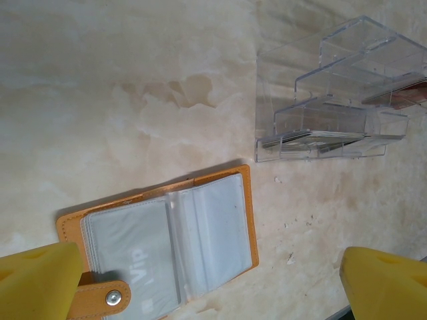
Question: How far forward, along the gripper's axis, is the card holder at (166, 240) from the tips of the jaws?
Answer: 0.08 meters

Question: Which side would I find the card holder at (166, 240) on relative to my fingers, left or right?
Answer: left

